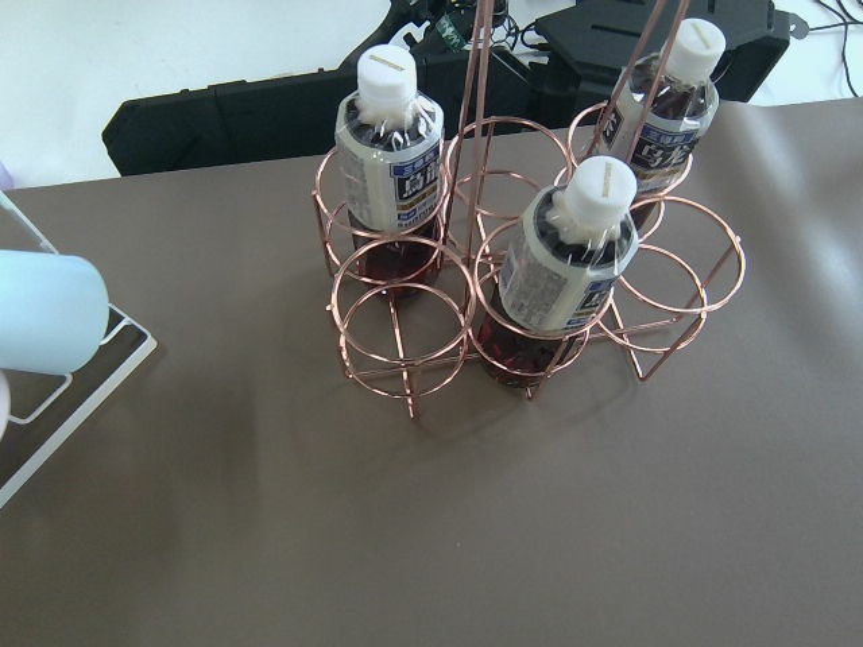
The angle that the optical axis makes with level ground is 64 deg.
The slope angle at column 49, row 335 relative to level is 78 deg.
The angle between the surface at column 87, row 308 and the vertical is 12 deg.
